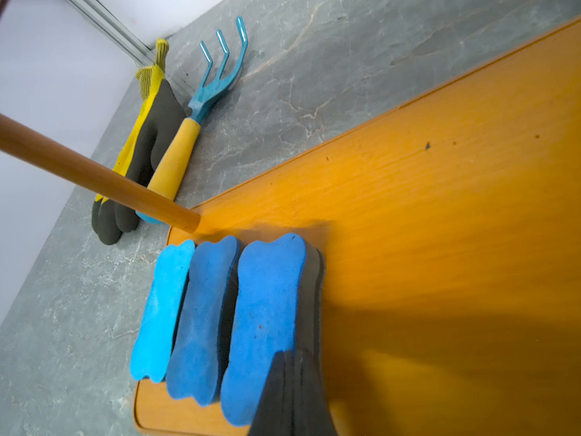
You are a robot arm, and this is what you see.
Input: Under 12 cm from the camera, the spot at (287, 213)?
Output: no
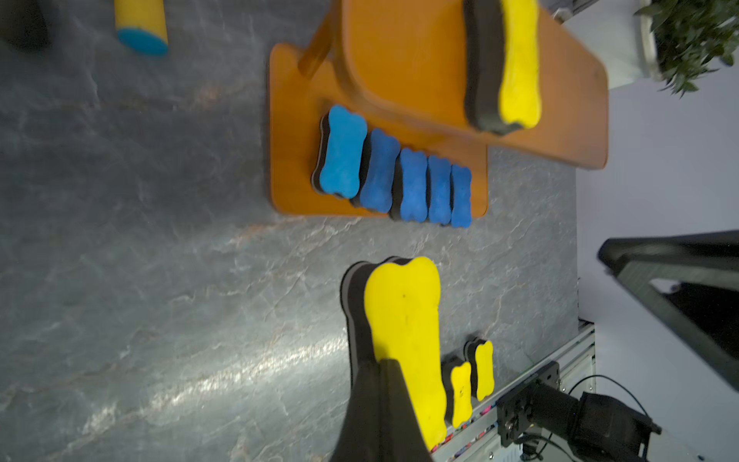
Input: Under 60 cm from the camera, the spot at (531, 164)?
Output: yes
